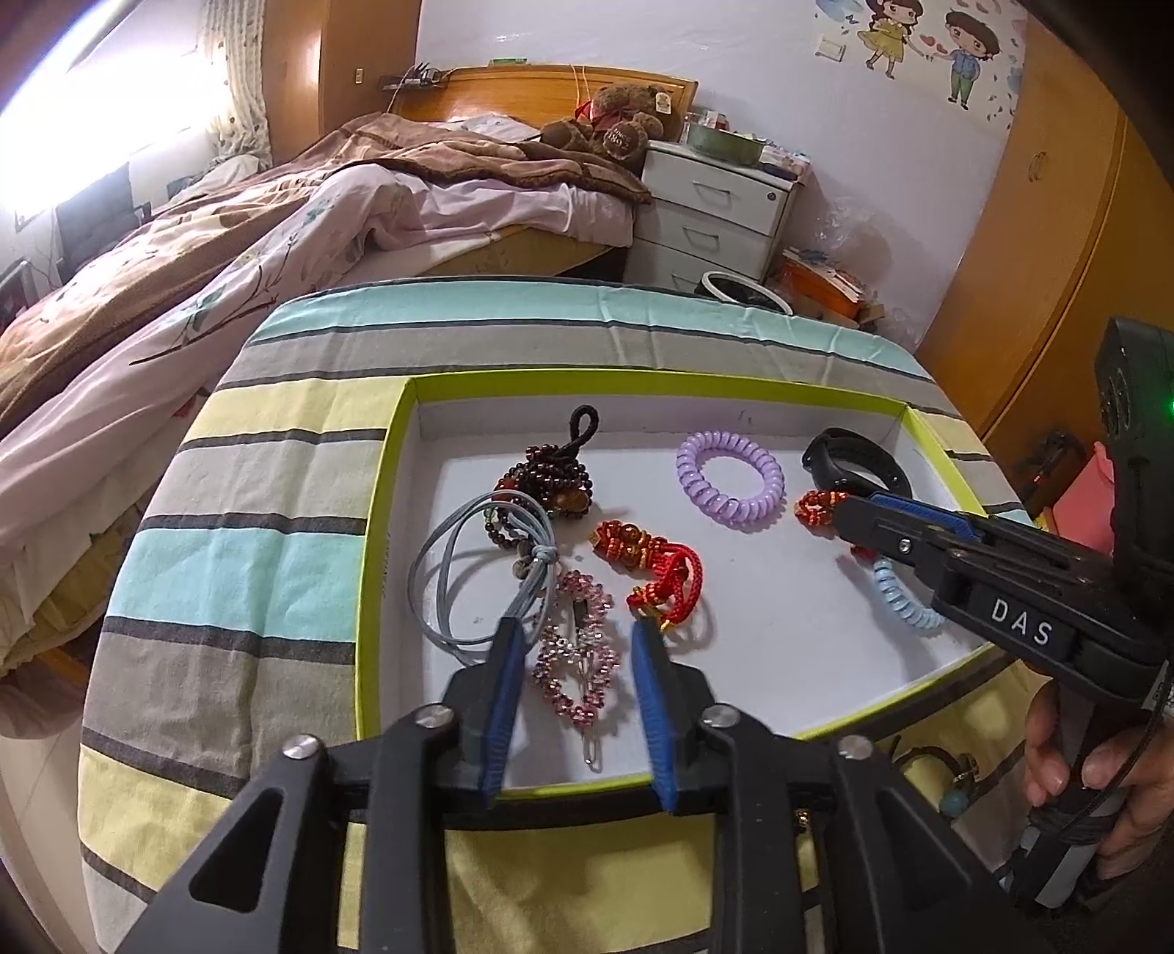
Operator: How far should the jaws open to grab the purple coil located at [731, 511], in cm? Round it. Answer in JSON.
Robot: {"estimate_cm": 5}
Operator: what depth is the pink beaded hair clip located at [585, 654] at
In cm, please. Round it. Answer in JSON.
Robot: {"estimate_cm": 14}
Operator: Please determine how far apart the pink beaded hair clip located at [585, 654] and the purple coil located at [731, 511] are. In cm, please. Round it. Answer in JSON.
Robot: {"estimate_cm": 8}
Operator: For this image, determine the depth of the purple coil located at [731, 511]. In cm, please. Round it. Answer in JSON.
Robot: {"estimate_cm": 18}
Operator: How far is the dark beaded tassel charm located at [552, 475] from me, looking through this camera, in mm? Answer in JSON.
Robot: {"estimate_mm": 159}
